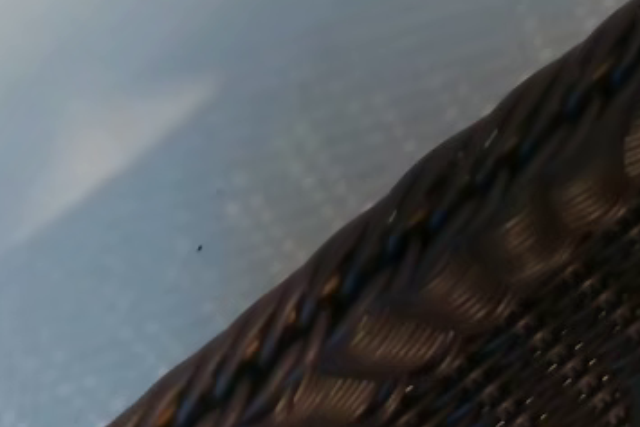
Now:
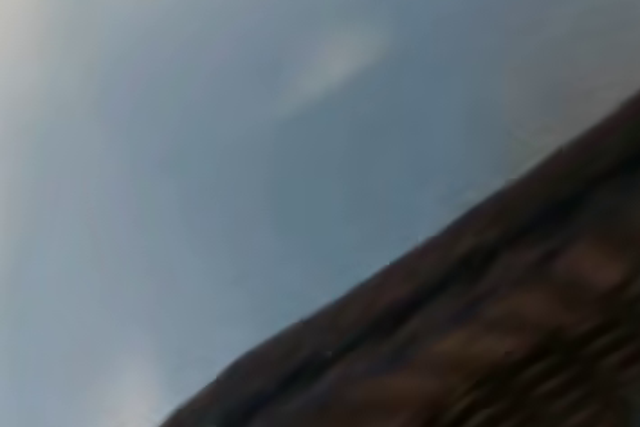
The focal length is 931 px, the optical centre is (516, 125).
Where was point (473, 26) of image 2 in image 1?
[306, 85]
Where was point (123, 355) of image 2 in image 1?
out of view
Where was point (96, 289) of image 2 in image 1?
out of view
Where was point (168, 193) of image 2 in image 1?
out of view
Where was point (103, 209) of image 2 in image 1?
out of view
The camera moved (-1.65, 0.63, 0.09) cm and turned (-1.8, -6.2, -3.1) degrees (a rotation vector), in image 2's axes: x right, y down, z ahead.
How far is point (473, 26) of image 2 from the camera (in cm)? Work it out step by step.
Same point in image 1: (306, 85)
Lens distortion: small
Without the rotation = (306, 85) rotated by (1.8, 6.2, 3.1) degrees = (413, 48)
Parallax in x = 413 - 473 = -60 px
Pixels from centre = 413 - 516 = -103 px
Depth = (focal length * move right - pixels from centre * move ahead) / parallax = (931 * (-1.65) - (-103) * 0.09) / (-60) = (-1536.15 - (-9.27)) / (-60) = -1526.88 / (-60) = 25.4 cm
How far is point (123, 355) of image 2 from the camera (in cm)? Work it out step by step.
Same point in image 1: out of view, so can't triangulate
Depth by eye: about 26.8 cm
